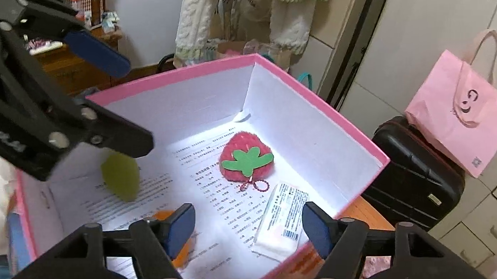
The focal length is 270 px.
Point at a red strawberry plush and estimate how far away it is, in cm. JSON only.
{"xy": [238, 166], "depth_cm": 29.8}
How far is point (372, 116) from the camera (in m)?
0.949
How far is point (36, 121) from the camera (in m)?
0.070
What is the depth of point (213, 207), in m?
0.287
